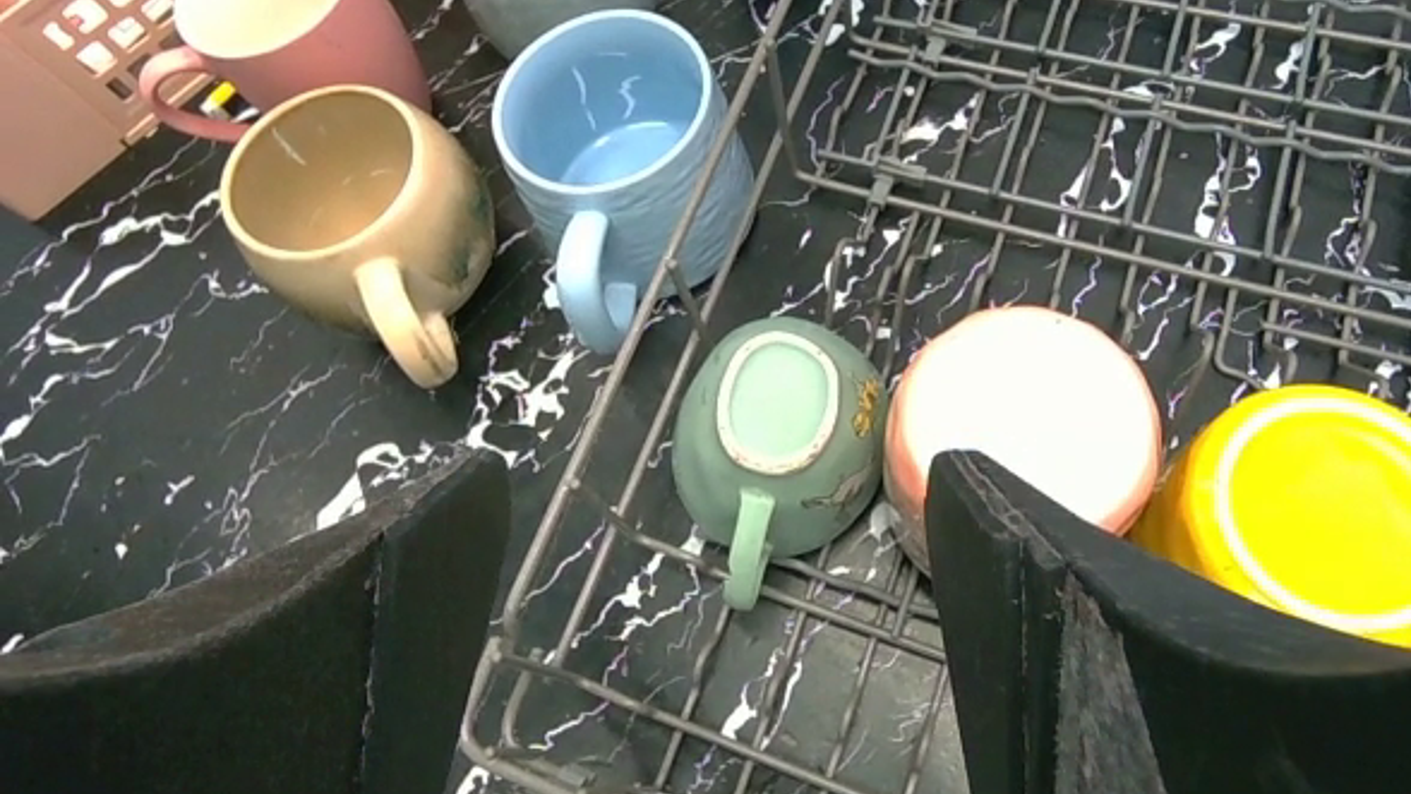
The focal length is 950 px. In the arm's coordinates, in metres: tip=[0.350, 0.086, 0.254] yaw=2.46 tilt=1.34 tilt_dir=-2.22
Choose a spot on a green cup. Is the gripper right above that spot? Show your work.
Green cup: pixel (781, 416)
Going straight down, the gripper lands at: (823, 671)
Offset right in the image ≈ -0.006 m
Offset up in the image ≈ 0.074 m
Image right, in the arm's axes = (cos(yaw), sin(yaw)) = (cos(2.46), sin(2.46)) = (-0.777, 0.630)
Image up, in the arm's axes = (-sin(yaw), cos(yaw)) = (-0.630, -0.777)
Move = offset right × image right + offset up × image up = -0.006 × (-0.777, 0.630) + 0.074 × (-0.630, -0.777) = (-0.042, -0.061) m
New position = tip + move = (0.350, 0.086) + (-0.042, -0.061) = (0.308, 0.025) m
Length of the move = √((-0.042)² + (-0.061)²) = 0.074 m
Lined up (within 0.02 m)? 0.074 ≥ 0.02, so no
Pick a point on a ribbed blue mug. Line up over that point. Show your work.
Ribbed blue mug: pixel (610, 109)
Going straight down, the gripper lands at: (823, 671)
Offset right in the image ≈ -0.085 m
Offset up in the image ≈ 0.243 m
Image right, in the arm's axes = (cos(yaw), sin(yaw)) = (cos(2.46), sin(2.46)) = (-0.777, 0.630)
Image up, in the arm's axes = (-sin(yaw), cos(yaw)) = (-0.630, -0.777)
Move = offset right × image right + offset up × image up = -0.085 × (-0.777, 0.630) + 0.243 × (-0.630, -0.777) = (-0.087, -0.242) m
New position = tip + move = (0.350, 0.086) + (-0.087, -0.242) = (0.263, -0.156) m
Length of the move = √((-0.087)² + (-0.242)²) = 0.257 m
Already lined up (within 0.02 m)? 0.257 ≥ 0.02, so no
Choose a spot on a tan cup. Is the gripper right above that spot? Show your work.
Tan cup: pixel (353, 205)
Going straight down, the gripper lands at: (823, 671)
Offset right in the image ≈ -0.202 m
Offset up in the image ≈ 0.202 m
Image right, in the arm's axes = (cos(yaw), sin(yaw)) = (cos(2.46), sin(2.46)) = (-0.777, 0.630)
Image up, in the arm's axes = (-sin(yaw), cos(yaw)) = (-0.630, -0.777)
Move = offset right × image right + offset up × image up = -0.202 × (-0.777, 0.630) + 0.202 × (-0.630, -0.777) = (0.030, -0.284) m
New position = tip + move = (0.350, 0.086) + (0.030, -0.284) = (0.380, -0.198) m
Length of the move = √(0.030² + (-0.284)²) = 0.286 m
Lined up (within 0.02 m)? 0.286 ≥ 0.02, so no
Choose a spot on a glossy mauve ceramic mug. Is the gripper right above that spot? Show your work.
Glossy mauve ceramic mug: pixel (284, 15)
Going straight down, the gripper lands at: (823, 671)
Offset right in the image ≈ -0.213 m
Offset up in the image ≈ 0.259 m
Image right, in the arm's axes = (cos(yaw), sin(yaw)) = (cos(2.46), sin(2.46)) = (-0.777, 0.630)
Image up, in the arm's axes = (-sin(yaw), cos(yaw)) = (-0.630, -0.777)
Move = offset right × image right + offset up × image up = -0.213 × (-0.777, 0.630) + 0.259 × (-0.630, -0.777) = (0.002, -0.335) m
New position = tip + move = (0.350, 0.086) + (0.002, -0.335) = (0.352, -0.249) m
Length of the move = √(0.002² + (-0.335)²) = 0.335 m
Lined up (within 0.02 m)? 0.335 ≥ 0.02, so no
